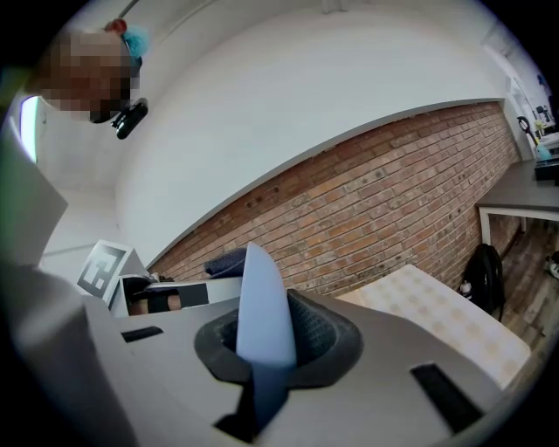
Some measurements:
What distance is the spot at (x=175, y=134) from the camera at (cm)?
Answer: 76.1
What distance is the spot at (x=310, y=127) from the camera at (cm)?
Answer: 52.4
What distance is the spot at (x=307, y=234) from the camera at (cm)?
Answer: 71.8
